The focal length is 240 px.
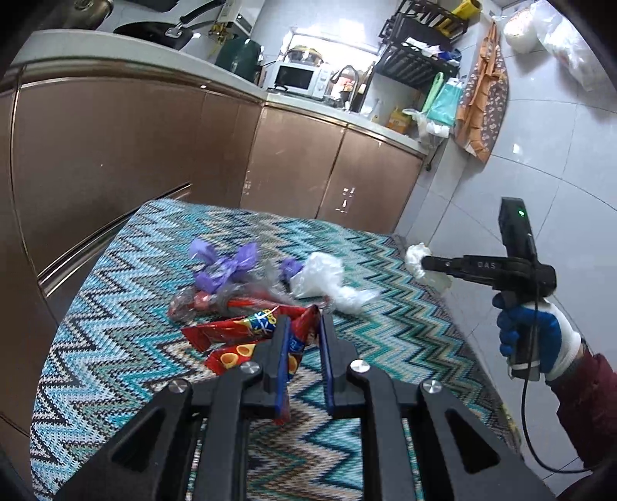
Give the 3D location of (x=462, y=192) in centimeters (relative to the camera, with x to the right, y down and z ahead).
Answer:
(74.4, -31.6, 90.7)

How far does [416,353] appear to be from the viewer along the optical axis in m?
0.28

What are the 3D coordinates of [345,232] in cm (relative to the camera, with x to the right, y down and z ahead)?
(9.2, -5.9, 53.2)

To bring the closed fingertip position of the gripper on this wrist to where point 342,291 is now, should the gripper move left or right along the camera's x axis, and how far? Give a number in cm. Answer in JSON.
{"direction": "right", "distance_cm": 4.9}

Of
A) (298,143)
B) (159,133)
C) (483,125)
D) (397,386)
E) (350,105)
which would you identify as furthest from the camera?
(350,105)

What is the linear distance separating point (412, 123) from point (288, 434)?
5.692 feet

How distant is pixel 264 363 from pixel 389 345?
247mm

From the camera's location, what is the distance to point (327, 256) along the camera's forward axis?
1.102 ft

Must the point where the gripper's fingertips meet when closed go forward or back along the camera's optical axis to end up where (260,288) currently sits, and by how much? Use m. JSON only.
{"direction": "forward", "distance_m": 0.133}

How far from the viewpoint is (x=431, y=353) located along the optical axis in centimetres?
28.5

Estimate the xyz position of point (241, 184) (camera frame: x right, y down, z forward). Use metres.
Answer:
(-0.349, -0.408, 1.218)

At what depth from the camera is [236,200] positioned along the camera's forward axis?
1242mm

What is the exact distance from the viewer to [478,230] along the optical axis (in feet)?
2.48

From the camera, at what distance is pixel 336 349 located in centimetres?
9.5

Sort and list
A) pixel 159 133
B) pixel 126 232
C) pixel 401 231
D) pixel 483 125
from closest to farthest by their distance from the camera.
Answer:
pixel 126 232 → pixel 159 133 → pixel 483 125 → pixel 401 231

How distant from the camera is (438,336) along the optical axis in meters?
0.32

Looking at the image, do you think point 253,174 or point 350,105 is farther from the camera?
point 350,105

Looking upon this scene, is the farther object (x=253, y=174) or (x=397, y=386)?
(x=253, y=174)

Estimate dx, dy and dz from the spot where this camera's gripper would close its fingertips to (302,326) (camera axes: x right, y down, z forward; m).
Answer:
(-0.001, 0.001, -0.009)

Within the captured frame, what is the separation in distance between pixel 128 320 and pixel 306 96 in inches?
68.05

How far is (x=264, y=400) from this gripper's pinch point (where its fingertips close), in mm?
66

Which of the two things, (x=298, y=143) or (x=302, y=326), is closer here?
(x=302, y=326)

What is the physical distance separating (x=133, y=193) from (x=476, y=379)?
2.458 ft

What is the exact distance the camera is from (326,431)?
0.17 metres

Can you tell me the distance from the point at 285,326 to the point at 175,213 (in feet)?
1.24

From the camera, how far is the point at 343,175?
119.4 centimetres

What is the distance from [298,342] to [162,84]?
0.57m
